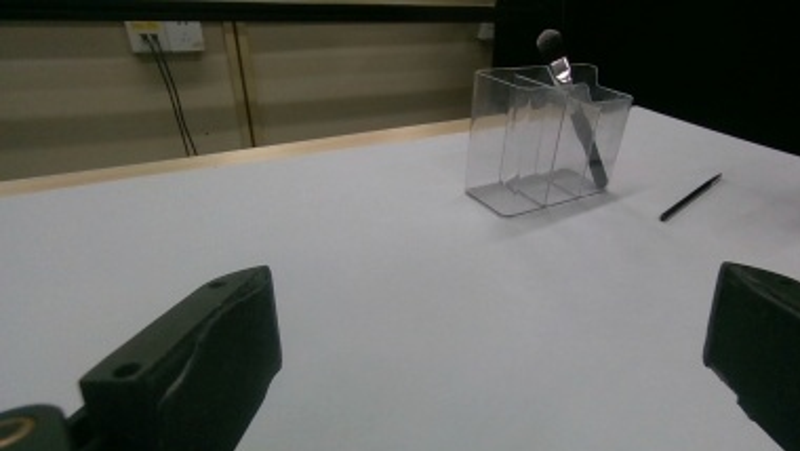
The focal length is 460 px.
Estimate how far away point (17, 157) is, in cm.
111.9
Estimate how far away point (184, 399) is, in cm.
6.3
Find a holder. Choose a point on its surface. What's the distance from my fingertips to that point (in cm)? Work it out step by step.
Where the fingertips would meet: at (485, 283), depth ≈ 11.4 cm
Holder: at (546, 127), depth ≈ 33.5 cm
Forward = object depth − fingertip depth = 33.5 − 11.4 = 22.1 cm
Right of the fingertips ≈ 6.3 cm
Down from the fingertips ≈ -10.0 cm
Distance = √(forward² + right² + down²) = √(22.1² + 6.3² + (-10.0)²) = 25.1 cm
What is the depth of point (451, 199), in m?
0.383
